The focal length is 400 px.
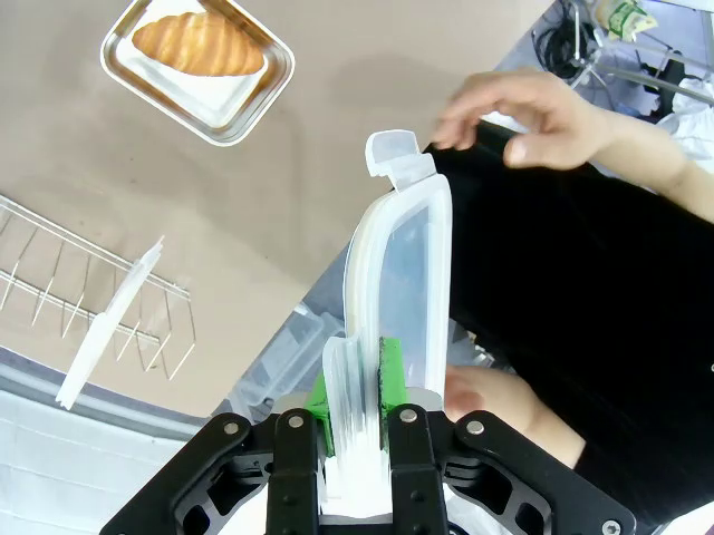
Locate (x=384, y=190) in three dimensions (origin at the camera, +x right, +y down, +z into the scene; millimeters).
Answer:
(39, -126, 588)

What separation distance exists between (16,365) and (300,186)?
166.6cm

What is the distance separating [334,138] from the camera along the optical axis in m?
0.507

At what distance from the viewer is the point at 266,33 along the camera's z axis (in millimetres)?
349

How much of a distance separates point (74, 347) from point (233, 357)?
248mm

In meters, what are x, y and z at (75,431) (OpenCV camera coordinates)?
(-1.249, 0.689, 1.392)

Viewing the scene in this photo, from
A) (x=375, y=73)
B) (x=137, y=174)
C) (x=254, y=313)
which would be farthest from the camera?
(x=254, y=313)

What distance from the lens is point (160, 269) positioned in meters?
0.477

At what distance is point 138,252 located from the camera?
45.1cm

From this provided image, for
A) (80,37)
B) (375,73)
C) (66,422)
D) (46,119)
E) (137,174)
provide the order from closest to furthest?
(80,37), (46,119), (137,174), (375,73), (66,422)

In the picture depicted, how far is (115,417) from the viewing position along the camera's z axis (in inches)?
63.25

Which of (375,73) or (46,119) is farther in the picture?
(375,73)

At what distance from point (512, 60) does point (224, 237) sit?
1.704m

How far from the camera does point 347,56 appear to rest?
0.454m

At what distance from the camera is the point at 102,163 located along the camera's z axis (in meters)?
0.377

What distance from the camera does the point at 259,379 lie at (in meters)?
1.806

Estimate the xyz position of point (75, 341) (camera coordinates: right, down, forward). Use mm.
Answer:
(-384, 89, 454)

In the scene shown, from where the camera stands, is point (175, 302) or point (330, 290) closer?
point (175, 302)

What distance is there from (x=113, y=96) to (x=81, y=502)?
1607 mm

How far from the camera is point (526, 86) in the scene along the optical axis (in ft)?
0.892

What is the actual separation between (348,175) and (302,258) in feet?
0.439

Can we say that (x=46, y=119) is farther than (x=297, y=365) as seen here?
No

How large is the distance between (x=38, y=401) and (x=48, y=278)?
1.492m
